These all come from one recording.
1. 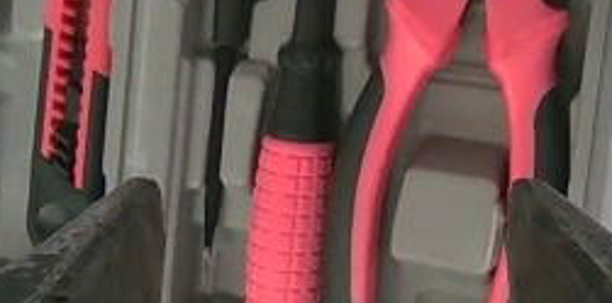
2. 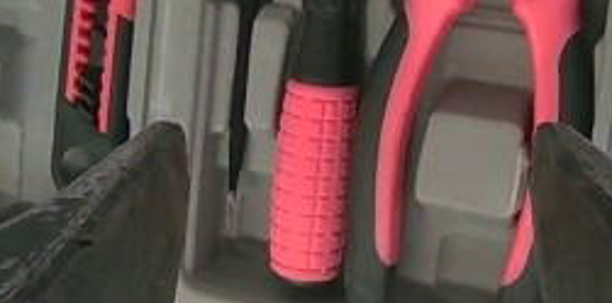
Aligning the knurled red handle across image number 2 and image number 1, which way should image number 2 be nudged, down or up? down
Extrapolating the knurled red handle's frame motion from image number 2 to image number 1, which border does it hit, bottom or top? bottom
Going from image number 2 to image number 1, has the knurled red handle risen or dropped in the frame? dropped
